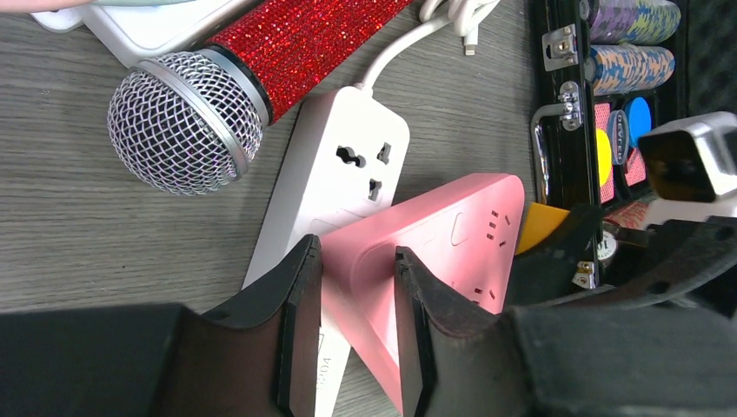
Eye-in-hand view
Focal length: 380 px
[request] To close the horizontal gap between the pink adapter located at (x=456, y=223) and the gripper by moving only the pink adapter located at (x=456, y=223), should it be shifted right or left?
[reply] left
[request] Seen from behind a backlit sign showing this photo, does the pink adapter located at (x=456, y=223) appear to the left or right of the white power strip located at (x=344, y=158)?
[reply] left
